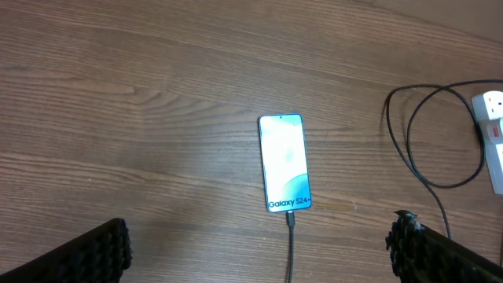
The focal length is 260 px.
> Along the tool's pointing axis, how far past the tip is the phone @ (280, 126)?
32 cm.
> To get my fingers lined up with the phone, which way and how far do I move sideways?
5 cm right.
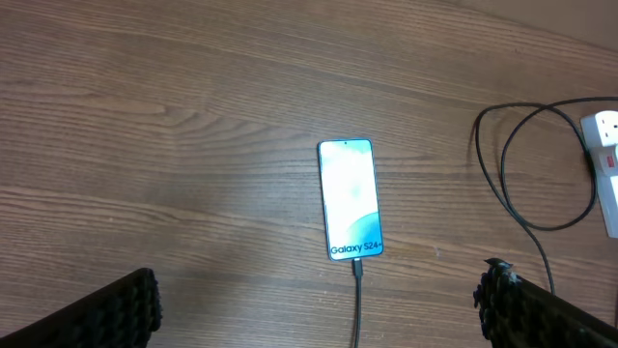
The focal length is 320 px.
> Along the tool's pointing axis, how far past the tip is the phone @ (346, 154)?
32 cm.
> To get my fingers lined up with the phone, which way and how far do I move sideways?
5 cm right.
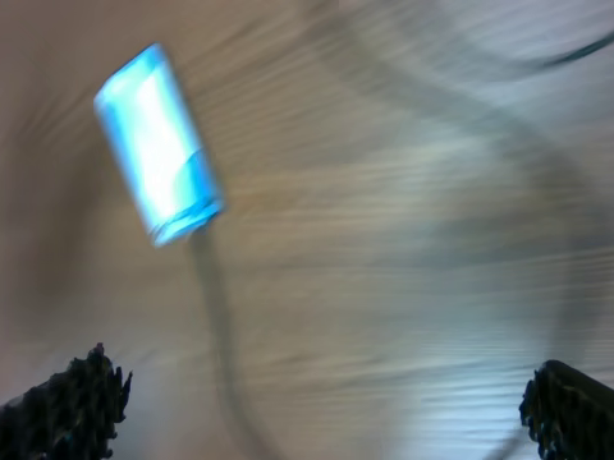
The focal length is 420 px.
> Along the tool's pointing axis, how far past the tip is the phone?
31 cm.
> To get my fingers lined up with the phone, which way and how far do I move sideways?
17 cm left.
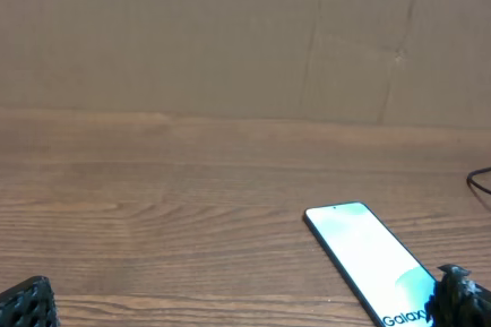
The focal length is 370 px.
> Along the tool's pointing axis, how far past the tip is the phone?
17 cm.
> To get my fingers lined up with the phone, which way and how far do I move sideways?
14 cm right.
